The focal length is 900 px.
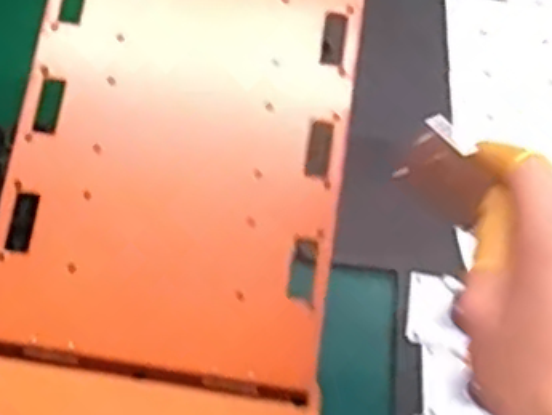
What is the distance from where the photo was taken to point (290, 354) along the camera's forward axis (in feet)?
1.391

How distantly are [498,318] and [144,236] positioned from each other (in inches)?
6.88

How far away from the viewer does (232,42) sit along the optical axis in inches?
17.95

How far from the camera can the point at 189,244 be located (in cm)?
43.1

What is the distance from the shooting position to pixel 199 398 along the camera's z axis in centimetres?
41.9

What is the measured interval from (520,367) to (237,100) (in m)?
0.194

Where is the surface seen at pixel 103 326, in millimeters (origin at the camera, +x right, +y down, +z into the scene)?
(-81, 55, 423)

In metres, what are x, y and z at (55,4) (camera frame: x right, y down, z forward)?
(-0.113, -0.104, 0.453)

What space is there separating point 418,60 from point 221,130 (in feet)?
0.807

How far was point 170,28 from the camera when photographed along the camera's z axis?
456 millimetres

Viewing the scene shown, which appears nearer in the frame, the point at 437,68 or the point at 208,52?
the point at 208,52

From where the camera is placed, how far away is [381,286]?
1.677ft

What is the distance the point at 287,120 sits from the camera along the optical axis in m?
0.447

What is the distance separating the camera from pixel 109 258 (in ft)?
1.403

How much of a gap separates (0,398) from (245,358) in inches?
4.45

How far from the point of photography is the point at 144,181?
0.437 meters

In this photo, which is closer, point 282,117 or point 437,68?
point 282,117

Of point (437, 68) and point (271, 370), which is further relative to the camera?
point (437, 68)

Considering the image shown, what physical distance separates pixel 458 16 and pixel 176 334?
1.228ft

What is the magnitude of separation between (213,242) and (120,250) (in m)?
0.045

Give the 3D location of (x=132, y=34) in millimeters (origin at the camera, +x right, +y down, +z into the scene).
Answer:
(-74, -88, 455)
